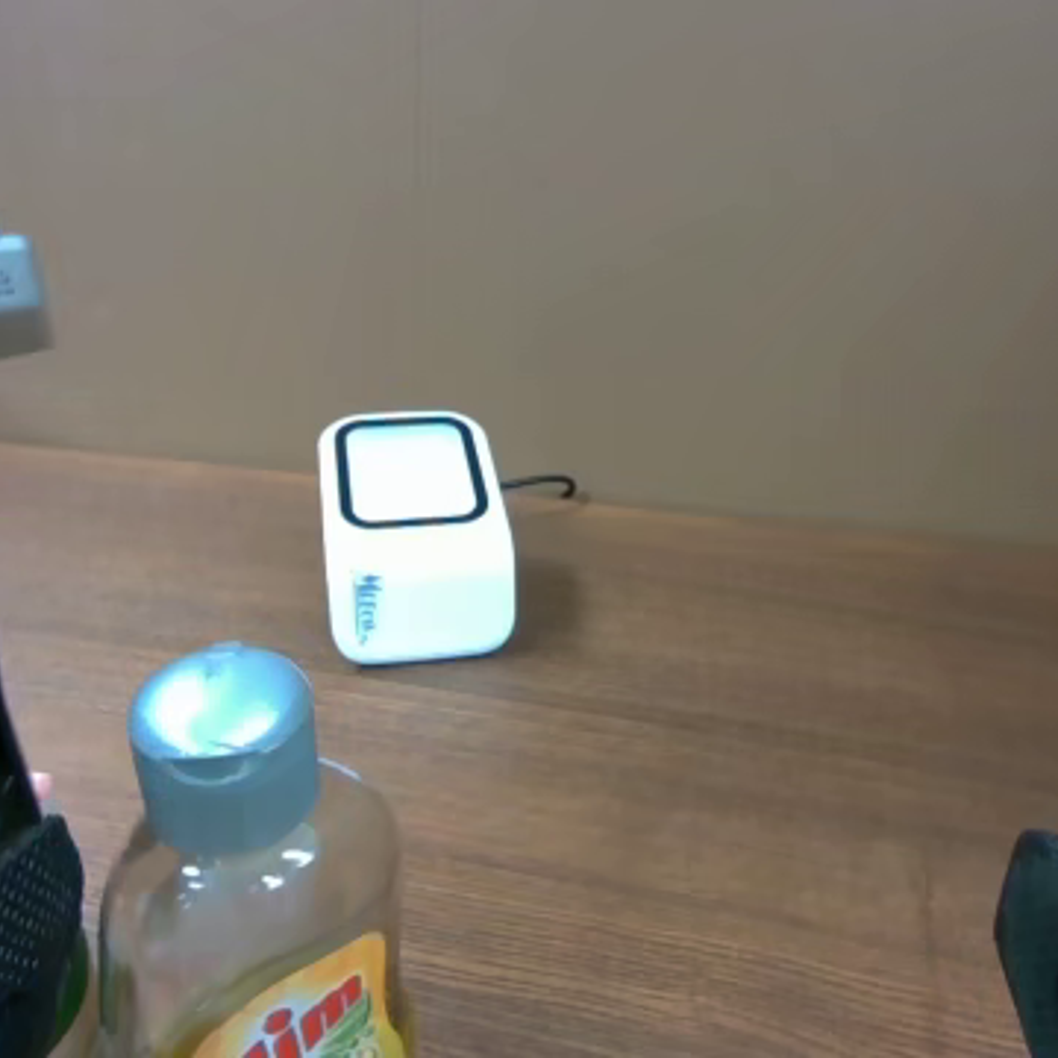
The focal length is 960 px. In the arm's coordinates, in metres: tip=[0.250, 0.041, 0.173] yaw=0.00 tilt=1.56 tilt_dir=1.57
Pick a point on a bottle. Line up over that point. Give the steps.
Bottle: at (251, 886)
Going straight down, the gripper lands: below the image
Offset right in the image ≈ -0.049 m
Offset up in the image ≈ 0.054 m
Image right, in the arm's axes = (cos(yaw), sin(yaw)) = (cos(0.00), sin(0.00)) = (1.000, 0.000)
Image up, in the arm's axes = (-sin(yaw), cos(yaw)) = (0.000, 1.000)
Move = offset right × image right + offset up × image up = -0.049 × (1.000, 0.000) + 0.054 × (0.000, 1.000) = (-0.049, 0.054) m
Target = tip + move = (0.250, 0.041) + (-0.049, 0.054) = (0.201, 0.095) m
Distance to move = √((-0.049)² + 0.054²) = 0.073 m
Lined up before the move (within 0.02 m)? 0.073 ≥ 0.02, so no
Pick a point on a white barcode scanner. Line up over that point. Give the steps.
White barcode scanner: at (415, 527)
Going straight down, the gripper lands: below the image
Offset right in the image ≈ -0.059 m
Offset up in the image ≈ 0.348 m
Image right, in the arm's axes = (cos(yaw), sin(yaw)) = (cos(0.00), sin(0.00)) = (1.000, 0.000)
Image up, in the arm's axes = (-sin(yaw), cos(yaw)) = (0.000, 1.000)
Move = offset right × image right + offset up × image up = -0.059 × (1.000, 0.000) + 0.348 × (0.000, 1.000) = (-0.059, 0.348) m
Target = tip + move = (0.250, 0.041) + (-0.059, 0.348) = (0.191, 0.389) m
Distance to move = √((-0.059)² + 0.348²) = 0.353 m
Lined up before the move (within 0.02 m)? 0.353 ≥ 0.02, so no
